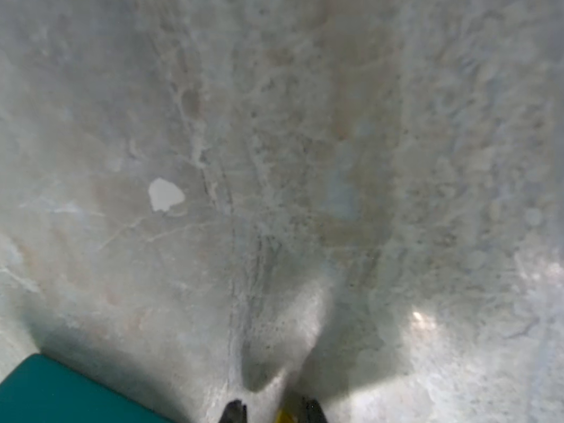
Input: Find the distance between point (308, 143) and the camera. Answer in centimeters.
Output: 7.0 centimeters
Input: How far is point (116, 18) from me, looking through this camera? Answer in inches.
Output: 2.7 inches
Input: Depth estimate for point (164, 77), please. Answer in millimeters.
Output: 70 millimeters
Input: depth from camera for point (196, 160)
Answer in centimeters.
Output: 7.6 centimeters
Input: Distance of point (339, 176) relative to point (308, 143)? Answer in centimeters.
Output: 0.9 centimeters
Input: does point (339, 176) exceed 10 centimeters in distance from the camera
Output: no
